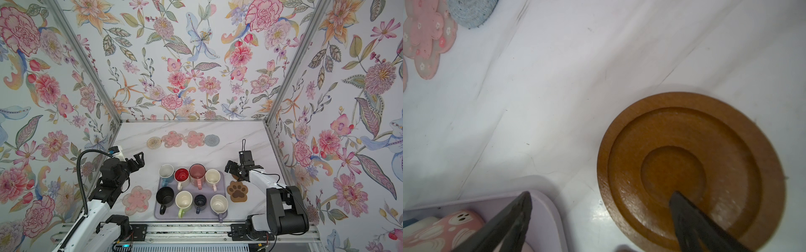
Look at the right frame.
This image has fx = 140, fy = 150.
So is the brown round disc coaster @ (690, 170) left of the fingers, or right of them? right
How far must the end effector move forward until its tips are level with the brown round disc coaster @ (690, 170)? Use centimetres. 0.9
